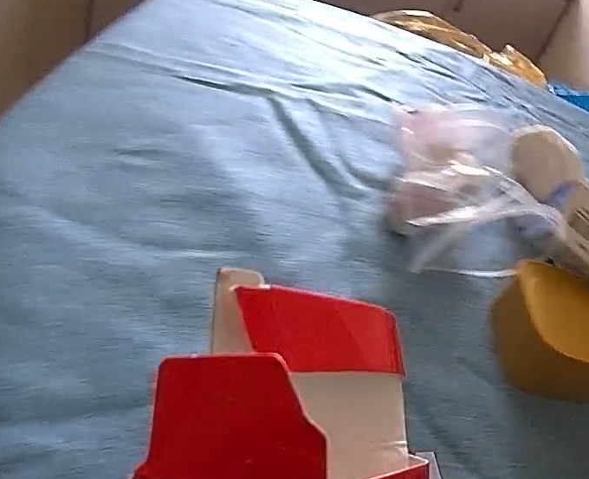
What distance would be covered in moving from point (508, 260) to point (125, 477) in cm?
24.0

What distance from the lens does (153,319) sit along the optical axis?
0.201 metres

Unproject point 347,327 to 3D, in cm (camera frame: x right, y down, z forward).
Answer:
(0.8, 1.3, 7.6)

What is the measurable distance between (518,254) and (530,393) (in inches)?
4.20

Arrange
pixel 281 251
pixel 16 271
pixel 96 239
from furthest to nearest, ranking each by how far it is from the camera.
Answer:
1. pixel 281 251
2. pixel 96 239
3. pixel 16 271

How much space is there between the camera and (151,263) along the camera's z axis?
222 millimetres

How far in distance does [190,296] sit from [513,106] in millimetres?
420

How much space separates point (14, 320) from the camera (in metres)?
0.182

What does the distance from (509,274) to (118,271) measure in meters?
0.207

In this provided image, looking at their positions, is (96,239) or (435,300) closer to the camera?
(96,239)

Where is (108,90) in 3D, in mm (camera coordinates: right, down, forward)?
(-119, -97, 318)

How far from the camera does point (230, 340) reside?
68 millimetres

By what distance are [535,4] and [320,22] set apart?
4.003 feet

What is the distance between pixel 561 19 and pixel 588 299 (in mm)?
1506

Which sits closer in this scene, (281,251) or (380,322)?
(380,322)

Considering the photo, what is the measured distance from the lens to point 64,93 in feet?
0.999

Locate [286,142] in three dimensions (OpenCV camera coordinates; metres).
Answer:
(-0.006, -0.059, 0.321)

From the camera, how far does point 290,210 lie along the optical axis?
273 millimetres

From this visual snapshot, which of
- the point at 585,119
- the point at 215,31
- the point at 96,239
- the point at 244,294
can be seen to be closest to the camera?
the point at 244,294

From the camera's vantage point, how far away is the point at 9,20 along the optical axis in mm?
1119

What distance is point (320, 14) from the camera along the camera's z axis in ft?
1.759

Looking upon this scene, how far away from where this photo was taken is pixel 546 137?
0.327 metres
